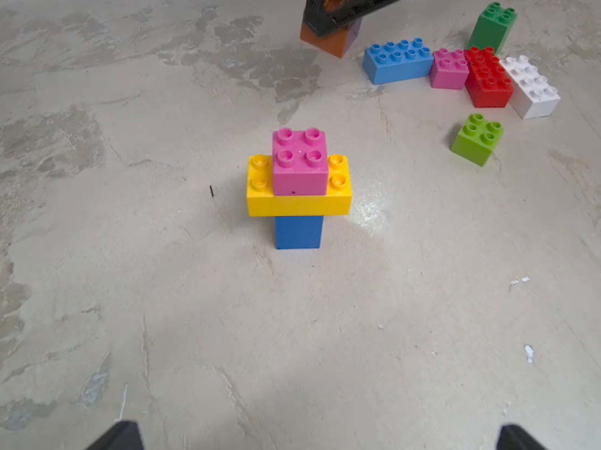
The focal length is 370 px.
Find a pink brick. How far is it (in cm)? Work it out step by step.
Pixel: (299, 162)
Endpoints: (300, 131), (300, 196)
Apparent size = 196 - 131 = 65 px
Physical size ≈ 3.5 cm
Distance = focal length * physical size / apparent size = 370 * 3.5 / 65 = 19.9 cm
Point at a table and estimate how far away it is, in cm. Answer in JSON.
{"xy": [383, 370], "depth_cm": 22.1}
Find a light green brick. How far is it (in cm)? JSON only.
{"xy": [477, 137], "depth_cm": 30.9}
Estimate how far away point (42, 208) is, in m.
0.27
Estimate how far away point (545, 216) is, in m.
0.29
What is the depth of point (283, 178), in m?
0.20
